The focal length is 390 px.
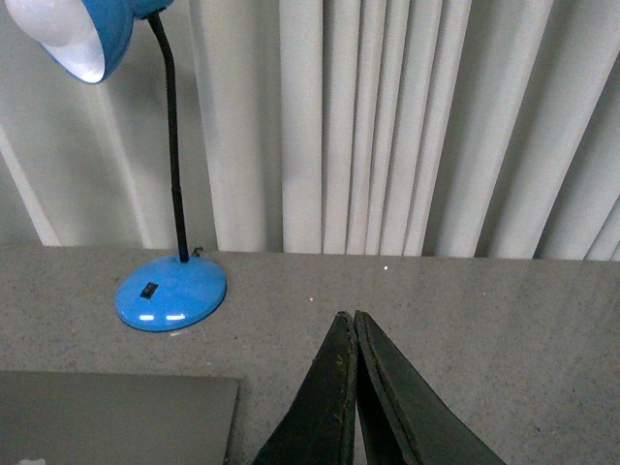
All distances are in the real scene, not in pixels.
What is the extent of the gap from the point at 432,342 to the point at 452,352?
2.4 centimetres

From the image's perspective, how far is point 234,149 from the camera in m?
0.502

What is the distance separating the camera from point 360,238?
579 mm

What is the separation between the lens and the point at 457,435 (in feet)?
0.201

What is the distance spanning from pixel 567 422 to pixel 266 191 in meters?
0.442

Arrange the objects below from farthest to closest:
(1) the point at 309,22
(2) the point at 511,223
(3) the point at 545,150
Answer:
(2) the point at 511,223, (3) the point at 545,150, (1) the point at 309,22

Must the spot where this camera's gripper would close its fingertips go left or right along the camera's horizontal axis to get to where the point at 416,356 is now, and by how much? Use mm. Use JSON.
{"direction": "right", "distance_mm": 110}

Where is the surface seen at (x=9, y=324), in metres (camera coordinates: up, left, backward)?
(-0.105, 0.365, -0.462)

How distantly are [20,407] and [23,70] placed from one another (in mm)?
386

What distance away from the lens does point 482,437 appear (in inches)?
13.71

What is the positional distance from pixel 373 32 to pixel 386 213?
0.792 ft

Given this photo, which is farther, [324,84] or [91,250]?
[91,250]

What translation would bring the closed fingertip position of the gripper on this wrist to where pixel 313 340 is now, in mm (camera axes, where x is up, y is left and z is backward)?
(-97, 5, -346)

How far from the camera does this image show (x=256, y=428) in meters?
0.354

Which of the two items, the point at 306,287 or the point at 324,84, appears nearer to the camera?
the point at 324,84

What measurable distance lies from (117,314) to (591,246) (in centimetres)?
68.0

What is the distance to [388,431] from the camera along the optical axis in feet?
0.228

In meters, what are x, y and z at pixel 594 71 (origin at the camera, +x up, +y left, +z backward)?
(0.186, -0.317, -0.427)

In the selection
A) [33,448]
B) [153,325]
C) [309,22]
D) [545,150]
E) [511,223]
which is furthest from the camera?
[511,223]

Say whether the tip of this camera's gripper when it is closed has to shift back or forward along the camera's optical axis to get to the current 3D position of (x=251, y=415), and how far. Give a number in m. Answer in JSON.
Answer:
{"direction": "forward", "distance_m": 0.264}

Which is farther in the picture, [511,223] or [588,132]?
[511,223]

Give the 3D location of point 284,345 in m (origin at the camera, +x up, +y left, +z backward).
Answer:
(-0.123, 0.030, -0.440)

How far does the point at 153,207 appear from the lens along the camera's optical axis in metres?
0.566

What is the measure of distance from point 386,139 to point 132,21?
11.76 inches

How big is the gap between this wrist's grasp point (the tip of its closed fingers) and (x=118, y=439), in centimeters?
32.9

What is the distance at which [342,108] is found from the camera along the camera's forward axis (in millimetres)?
458

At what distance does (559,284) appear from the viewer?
1.767ft
